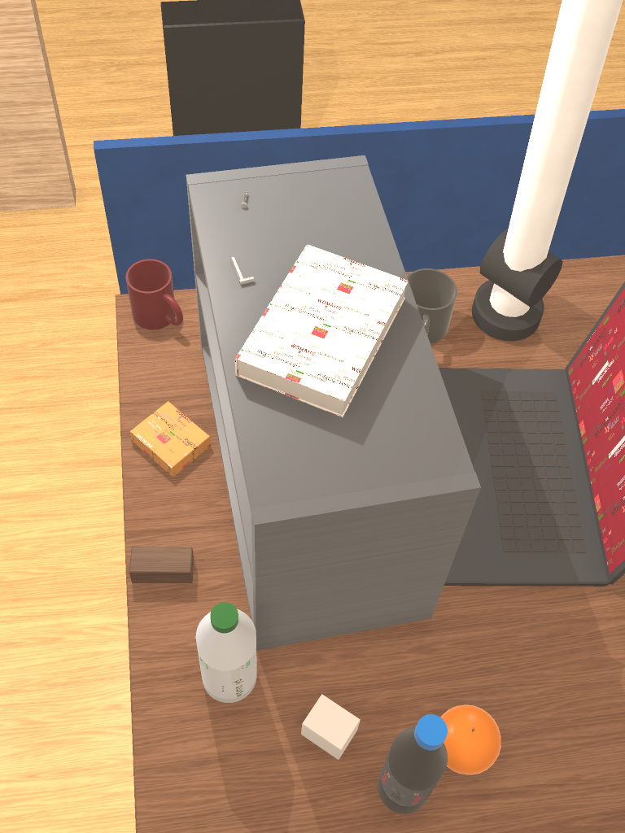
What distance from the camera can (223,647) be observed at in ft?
3.425

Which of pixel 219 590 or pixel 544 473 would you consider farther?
pixel 544 473

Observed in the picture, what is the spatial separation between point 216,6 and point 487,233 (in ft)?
4.083

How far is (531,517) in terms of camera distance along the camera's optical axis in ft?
4.305

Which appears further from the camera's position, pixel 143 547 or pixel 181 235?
pixel 181 235

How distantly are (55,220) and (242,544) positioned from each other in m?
1.858

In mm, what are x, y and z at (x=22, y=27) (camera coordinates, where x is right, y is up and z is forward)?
(-712, 955, 2361)

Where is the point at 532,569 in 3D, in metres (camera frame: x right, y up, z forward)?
(0.290, -0.202, 1.270)

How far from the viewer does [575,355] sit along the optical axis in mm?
1426

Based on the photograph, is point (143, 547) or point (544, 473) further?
point (544, 473)

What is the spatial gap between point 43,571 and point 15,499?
209mm

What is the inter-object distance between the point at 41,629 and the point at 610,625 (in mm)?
1344

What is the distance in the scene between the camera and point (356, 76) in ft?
10.720

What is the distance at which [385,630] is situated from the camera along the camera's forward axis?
122.6 centimetres

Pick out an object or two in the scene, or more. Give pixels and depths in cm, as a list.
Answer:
- laptop (546,466): 135.9 cm
- box (170,438): 134.2 cm

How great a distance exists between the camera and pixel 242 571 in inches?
49.28

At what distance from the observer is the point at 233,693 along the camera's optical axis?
114.0cm

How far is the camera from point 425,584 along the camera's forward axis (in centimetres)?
113.8
